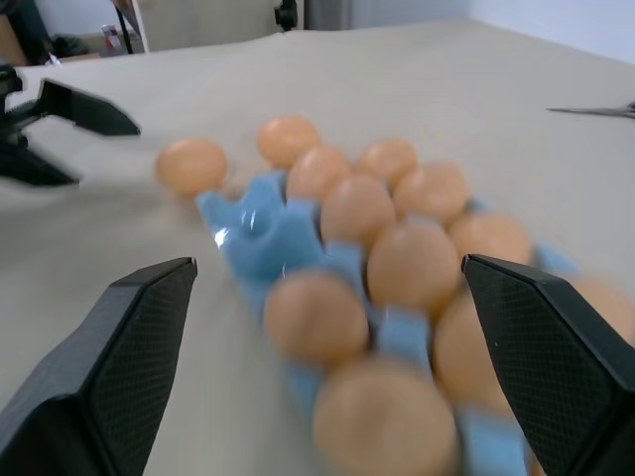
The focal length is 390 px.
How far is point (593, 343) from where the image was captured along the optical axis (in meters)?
0.061

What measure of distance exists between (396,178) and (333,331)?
0.128m

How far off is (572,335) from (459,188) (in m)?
0.169

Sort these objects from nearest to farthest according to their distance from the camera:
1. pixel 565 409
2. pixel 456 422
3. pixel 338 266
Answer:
1. pixel 565 409
2. pixel 456 422
3. pixel 338 266

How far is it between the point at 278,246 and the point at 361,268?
5.0 cm

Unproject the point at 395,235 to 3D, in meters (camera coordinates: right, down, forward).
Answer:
(0.037, -0.001, 0.178)

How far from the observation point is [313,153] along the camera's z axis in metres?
0.245

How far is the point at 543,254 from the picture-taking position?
0.191 metres

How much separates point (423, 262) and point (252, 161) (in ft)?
0.682

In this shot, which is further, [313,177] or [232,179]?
[232,179]

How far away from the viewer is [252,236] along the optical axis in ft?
0.758

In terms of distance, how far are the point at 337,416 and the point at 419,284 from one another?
0.220 ft

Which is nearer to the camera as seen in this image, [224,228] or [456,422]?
[456,422]

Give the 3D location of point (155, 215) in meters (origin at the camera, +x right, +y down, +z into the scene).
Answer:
(-0.110, -0.015, 0.274)

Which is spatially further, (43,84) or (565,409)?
(43,84)

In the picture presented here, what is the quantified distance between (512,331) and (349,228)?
12.3cm

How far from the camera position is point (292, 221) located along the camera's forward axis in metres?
0.213

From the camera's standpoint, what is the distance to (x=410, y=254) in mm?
171

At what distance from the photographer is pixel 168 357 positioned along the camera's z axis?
0.265 feet

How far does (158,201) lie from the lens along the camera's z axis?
0.287 metres

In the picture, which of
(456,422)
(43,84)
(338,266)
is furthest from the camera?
(43,84)

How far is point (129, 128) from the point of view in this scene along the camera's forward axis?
0.862ft

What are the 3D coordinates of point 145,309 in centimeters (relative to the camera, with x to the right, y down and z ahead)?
(-3.0, 1.3, 7.1)
